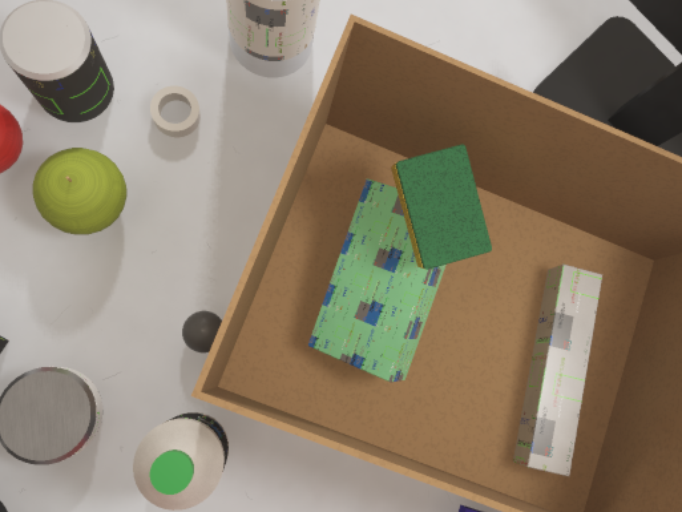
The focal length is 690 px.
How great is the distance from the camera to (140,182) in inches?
27.62

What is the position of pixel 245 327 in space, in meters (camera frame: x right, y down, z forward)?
(-0.094, 0.071, 0.687)

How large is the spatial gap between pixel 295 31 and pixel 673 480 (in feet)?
1.704

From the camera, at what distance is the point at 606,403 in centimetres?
71.8

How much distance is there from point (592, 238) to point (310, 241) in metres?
0.309

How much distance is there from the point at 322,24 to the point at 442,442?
45.9cm

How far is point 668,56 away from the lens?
0.801 metres

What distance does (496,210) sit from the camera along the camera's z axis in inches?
29.11

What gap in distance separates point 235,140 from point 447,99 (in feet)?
0.797

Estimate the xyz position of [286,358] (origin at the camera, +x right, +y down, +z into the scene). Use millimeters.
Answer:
(-54, 101, 686)

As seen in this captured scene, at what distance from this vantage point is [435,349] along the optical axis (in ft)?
2.316

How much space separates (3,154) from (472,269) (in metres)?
0.464

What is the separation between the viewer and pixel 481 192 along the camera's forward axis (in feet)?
2.431

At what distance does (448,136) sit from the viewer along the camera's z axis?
0.648m

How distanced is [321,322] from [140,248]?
0.639ft

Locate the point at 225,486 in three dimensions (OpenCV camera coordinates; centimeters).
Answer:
(-10.9, 21.8, 66.3)

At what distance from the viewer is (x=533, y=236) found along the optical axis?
0.740 m

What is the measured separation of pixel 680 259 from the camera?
70.0 cm
